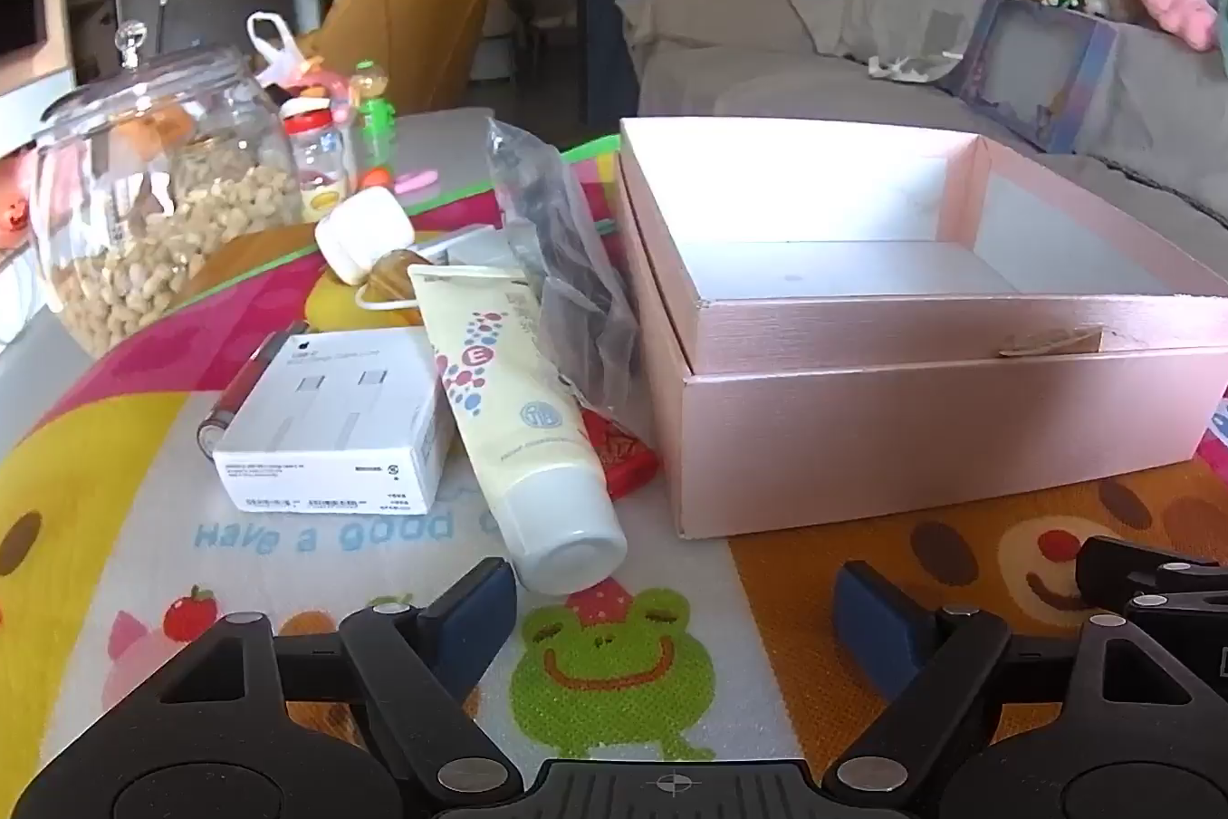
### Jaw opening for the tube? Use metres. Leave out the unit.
0.031

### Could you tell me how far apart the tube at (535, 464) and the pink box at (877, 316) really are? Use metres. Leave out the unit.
0.087

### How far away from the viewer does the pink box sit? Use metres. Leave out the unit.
0.148

